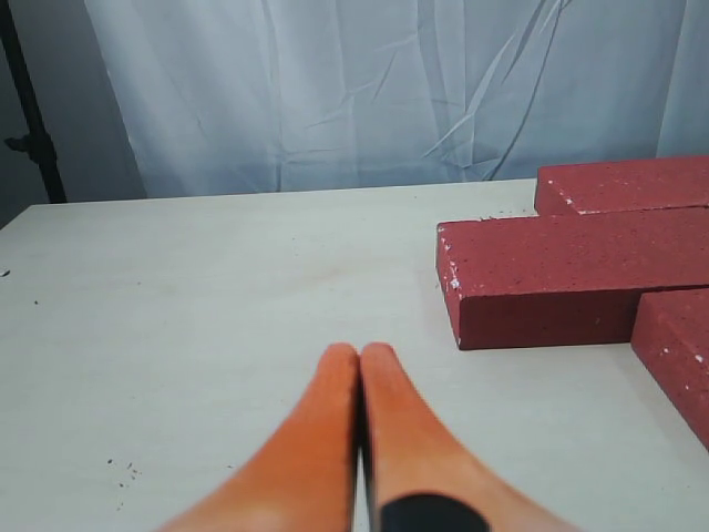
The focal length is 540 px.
Operator check: the brick at pixel (x=554, y=277) left or right of TCP?
[A] right
[B] left
-> A
How far ahead of your fingertips is the brick at pixel (x=554, y=277), counting only the way the gripper faces?
[A] 11 inches
[B] 21 inches
[C] 43 inches
-> A
